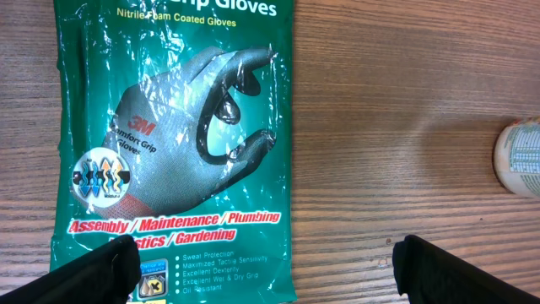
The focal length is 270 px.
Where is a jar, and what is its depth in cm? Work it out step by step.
Location: (519, 158)
Opposite edges: (516, 122), (516, 193)
Size in the image = 193 − 122 = 71 px
Actual size ≈ 5.9 cm
Depth = focal length × actual size / size in the image = 270 × 5.9 / 71 = 22.4 cm
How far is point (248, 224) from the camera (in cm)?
16.5
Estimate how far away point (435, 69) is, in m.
0.216
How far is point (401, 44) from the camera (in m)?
0.209
